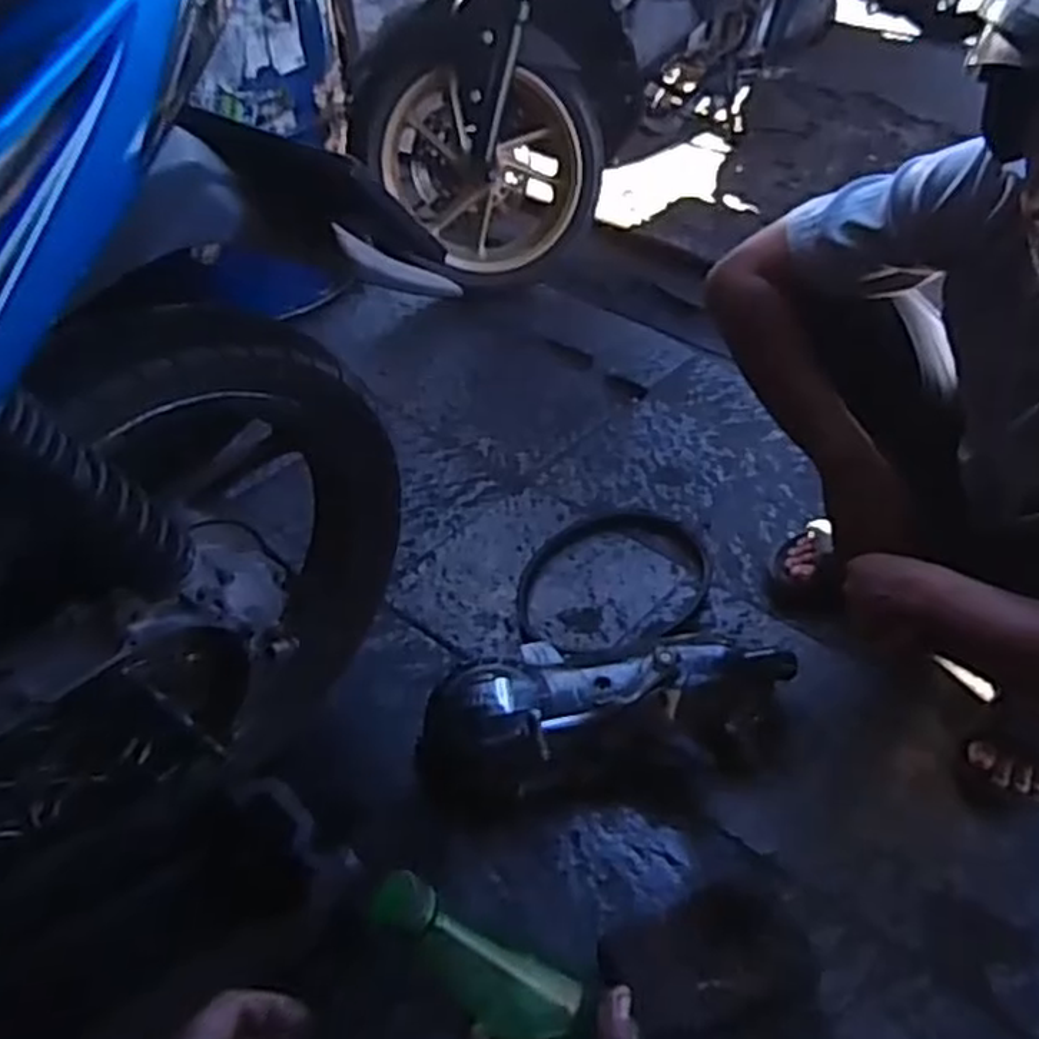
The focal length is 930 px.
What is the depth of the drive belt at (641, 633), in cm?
120.7
